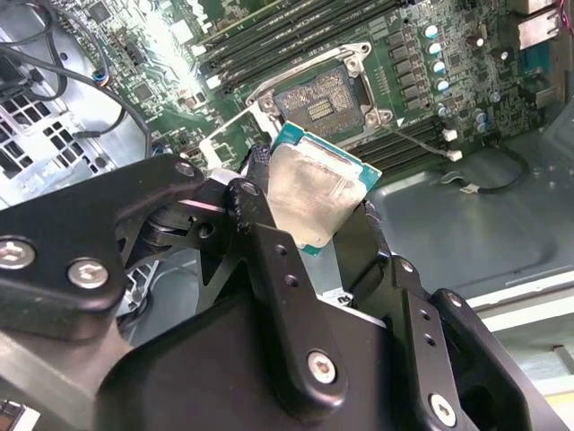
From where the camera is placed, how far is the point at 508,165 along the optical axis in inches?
10.83

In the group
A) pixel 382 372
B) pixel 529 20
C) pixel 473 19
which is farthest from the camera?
pixel 473 19

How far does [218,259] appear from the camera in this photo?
4.31 inches

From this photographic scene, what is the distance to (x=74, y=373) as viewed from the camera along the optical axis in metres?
0.055

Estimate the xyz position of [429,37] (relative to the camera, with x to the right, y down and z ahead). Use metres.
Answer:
(0.102, -0.126, 0.251)

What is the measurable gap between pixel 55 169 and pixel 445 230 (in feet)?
1.002

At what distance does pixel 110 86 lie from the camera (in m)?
0.278

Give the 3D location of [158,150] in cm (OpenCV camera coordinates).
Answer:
(-11.0, -5.5, 30.9)

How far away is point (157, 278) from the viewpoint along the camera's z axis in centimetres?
38.2

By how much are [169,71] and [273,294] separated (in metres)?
0.250

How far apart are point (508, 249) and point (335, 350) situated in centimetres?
20.4

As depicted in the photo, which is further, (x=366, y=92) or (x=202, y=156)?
(x=202, y=156)

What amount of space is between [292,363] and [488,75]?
28.9 centimetres

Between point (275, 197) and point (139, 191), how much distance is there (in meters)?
0.068

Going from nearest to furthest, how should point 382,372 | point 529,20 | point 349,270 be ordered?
point 382,372 → point 349,270 → point 529,20

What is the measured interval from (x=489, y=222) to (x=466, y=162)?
2.94 inches

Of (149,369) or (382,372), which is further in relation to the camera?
(382,372)

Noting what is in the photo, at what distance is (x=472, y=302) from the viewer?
0.197 meters

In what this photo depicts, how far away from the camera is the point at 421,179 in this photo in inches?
12.46

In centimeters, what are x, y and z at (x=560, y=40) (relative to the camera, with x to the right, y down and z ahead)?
(18.0, -11.3, 23.1)

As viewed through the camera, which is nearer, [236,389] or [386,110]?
[236,389]

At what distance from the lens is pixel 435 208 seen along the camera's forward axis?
0.282 m

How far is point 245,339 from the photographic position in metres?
0.068
